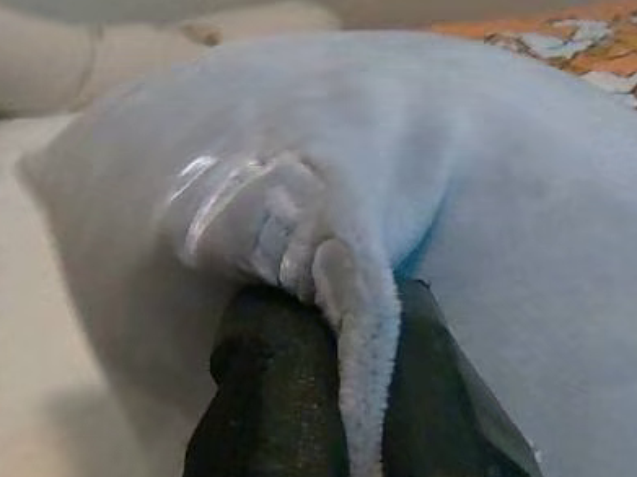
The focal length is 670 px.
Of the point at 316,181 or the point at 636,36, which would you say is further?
the point at 636,36

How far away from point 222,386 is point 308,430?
0.011 m

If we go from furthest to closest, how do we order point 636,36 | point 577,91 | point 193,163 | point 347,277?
point 636,36
point 577,91
point 193,163
point 347,277

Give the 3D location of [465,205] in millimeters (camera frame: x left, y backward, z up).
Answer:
(-25, -114, 5)

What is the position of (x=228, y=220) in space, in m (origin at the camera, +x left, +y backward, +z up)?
(0.012, -0.088, 0.002)

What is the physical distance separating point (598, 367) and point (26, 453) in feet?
1.317

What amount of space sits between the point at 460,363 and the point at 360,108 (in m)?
0.066

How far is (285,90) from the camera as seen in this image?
13.3 cm

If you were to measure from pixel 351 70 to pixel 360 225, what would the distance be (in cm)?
7.5

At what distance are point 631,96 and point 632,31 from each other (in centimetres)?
40.7

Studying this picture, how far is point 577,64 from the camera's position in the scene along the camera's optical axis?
110.0 cm

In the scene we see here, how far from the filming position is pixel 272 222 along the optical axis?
8.2cm

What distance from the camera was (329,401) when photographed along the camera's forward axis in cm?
6.3

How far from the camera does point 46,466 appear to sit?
0.400 meters

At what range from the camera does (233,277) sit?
0.088 m

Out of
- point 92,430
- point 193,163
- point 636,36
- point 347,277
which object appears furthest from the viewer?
point 636,36

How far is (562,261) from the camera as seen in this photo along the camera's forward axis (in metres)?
0.110

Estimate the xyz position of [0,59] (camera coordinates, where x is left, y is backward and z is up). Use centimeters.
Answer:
(44.9, -92.8, 25.3)

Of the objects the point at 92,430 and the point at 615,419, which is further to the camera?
the point at 92,430

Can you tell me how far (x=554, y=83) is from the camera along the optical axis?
0.154 meters

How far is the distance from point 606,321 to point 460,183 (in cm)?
3.2

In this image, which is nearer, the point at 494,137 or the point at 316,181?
the point at 316,181

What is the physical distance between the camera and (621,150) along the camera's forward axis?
131 millimetres
